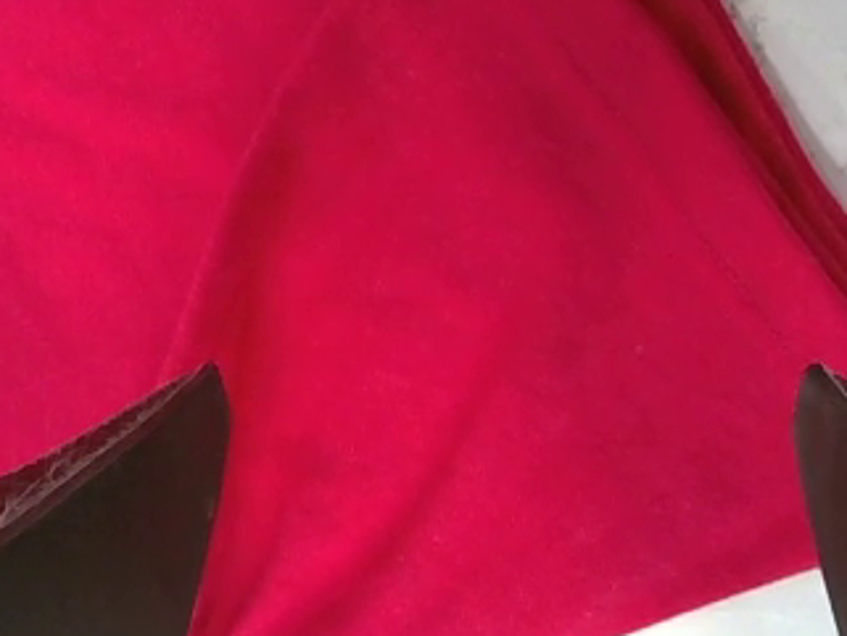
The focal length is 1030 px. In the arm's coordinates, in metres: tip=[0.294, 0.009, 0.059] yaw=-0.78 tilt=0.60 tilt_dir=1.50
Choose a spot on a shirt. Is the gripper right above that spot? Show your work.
Shirt: at (75, 17)
Spot straight below the gripper: (616, 269)
Gap right in the picture: about -0.122 m
Gap up in the picture: about 0.037 m
Picture right, in the arm's axes = (cos(yaw), sin(yaw)) = (cos(-0.78), sin(-0.78)) = (0.711, -0.703)
Picture up, in the arm's axes = (-sin(yaw), cos(yaw)) = (0.703, 0.711)
Move = gap right * picture right + gap up * picture up = -0.122 * (0.711, -0.703) + 0.037 * (0.703, 0.711) = (-0.061, 0.112) m
New position = tip + move = (0.294, 0.009) + (-0.061, 0.112) = (0.233, 0.121) m
Distance to move = sqrt((-0.061)^2 + 0.112^2) = 0.128 m
Lined up (within 0.02 m)? 0.128 >= 0.02, so no
